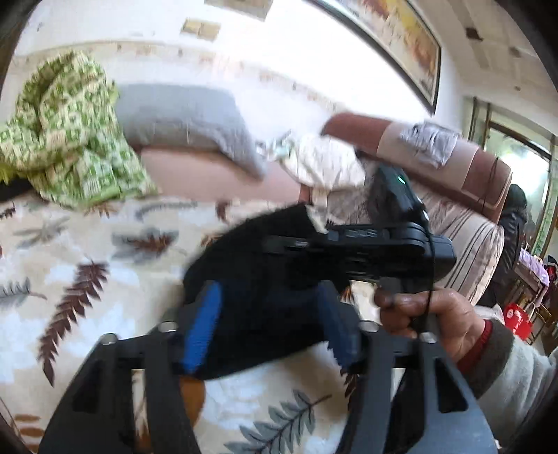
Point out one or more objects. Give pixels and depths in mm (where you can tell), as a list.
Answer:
- pants (251, 279)
- grey pillow (185, 119): 557 mm
- green patterned cloth (66, 133)

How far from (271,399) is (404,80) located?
2.11 meters

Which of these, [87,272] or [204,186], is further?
[204,186]

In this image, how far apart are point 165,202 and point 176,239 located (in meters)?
0.20

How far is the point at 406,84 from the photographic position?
1.25 meters

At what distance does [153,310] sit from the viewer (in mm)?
243

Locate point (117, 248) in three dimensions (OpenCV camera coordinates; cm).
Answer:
(-27.6, 3.7, 32.1)

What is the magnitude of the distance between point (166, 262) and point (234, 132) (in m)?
0.48

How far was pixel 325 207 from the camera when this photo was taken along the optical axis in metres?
0.88

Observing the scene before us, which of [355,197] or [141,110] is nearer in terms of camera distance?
[141,110]

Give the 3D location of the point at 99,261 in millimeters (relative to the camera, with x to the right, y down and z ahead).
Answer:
(-279, 55, 270)

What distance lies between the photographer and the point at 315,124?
1100mm

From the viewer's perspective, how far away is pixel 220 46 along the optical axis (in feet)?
2.30

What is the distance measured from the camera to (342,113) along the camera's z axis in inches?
42.75

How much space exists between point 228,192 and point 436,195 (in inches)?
29.45

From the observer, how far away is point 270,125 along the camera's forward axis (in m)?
0.99

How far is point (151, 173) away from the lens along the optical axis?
0.59 m

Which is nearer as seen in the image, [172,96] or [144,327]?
[144,327]
